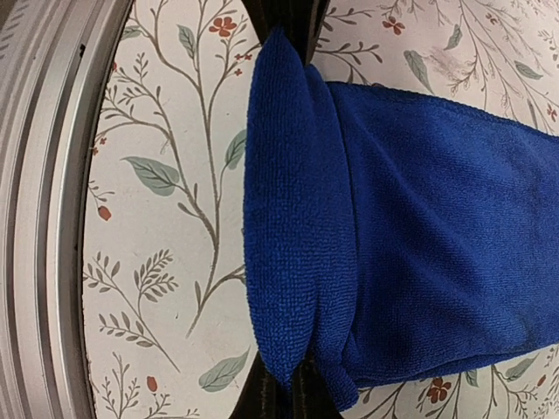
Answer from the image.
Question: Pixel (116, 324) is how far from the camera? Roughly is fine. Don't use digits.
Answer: twelve centimetres

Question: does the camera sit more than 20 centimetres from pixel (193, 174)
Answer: nope

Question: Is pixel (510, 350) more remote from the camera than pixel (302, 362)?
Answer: yep

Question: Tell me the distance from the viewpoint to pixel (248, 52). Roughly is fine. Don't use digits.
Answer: fifteen centimetres

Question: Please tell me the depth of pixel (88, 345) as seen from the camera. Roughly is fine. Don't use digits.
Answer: twelve centimetres

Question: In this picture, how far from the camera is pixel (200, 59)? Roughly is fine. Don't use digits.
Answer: fourteen centimetres

